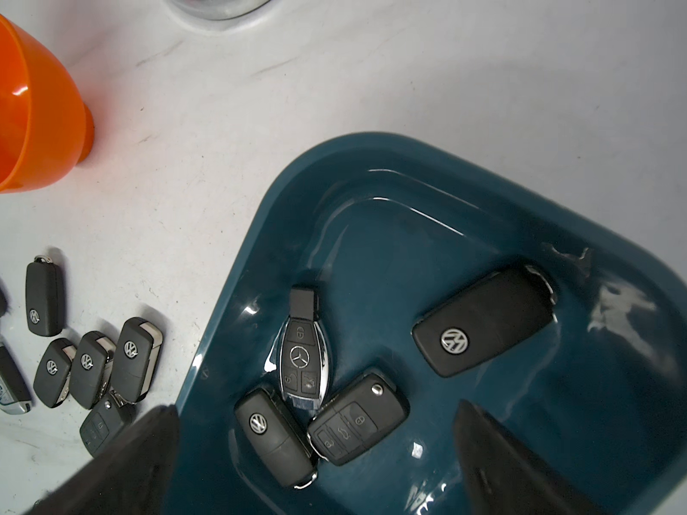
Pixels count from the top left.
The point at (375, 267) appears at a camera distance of 18 centimeters.
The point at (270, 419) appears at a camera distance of 19 centimeters.
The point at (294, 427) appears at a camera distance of 19 centimeters.
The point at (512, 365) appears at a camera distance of 17 centimeters.
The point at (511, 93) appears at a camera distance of 16 centimeters.
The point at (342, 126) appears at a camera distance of 18 centimeters.
